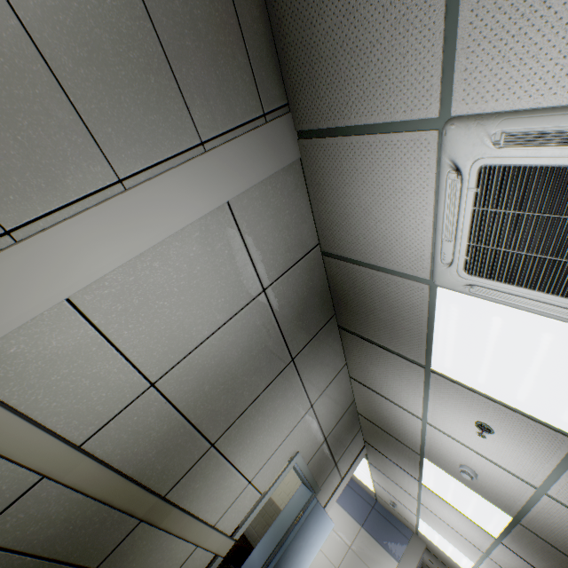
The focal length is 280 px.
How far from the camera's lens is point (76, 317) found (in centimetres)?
140

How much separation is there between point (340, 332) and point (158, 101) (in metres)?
2.66

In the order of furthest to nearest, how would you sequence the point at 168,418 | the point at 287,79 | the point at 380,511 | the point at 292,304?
the point at 380,511, the point at 292,304, the point at 168,418, the point at 287,79

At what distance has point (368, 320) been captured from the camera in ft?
8.92

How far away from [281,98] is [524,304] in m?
1.89

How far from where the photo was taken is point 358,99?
1.54 meters

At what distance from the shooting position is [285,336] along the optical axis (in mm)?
2609

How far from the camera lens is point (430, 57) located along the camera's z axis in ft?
4.02

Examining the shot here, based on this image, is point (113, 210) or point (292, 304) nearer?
point (113, 210)

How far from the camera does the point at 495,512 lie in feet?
10.7

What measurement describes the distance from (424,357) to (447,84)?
201 centimetres

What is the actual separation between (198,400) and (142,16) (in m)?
2.21

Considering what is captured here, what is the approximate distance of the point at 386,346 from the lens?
2773mm

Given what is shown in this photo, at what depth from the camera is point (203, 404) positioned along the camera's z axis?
2152mm

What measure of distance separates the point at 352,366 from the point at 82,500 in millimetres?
2773

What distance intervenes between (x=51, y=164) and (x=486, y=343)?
8.57 ft

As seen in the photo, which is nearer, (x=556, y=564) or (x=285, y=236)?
(x=285, y=236)

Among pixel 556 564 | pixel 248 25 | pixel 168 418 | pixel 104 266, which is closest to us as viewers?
pixel 104 266

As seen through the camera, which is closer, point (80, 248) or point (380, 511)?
point (80, 248)

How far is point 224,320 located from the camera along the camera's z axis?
206 cm

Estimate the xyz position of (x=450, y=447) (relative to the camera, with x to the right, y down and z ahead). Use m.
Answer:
(1.81, 1.78, 3.09)

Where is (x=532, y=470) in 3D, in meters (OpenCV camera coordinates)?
(2.09, 1.58, 2.39)

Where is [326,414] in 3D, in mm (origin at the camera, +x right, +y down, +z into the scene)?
(546, 1685, 3680)
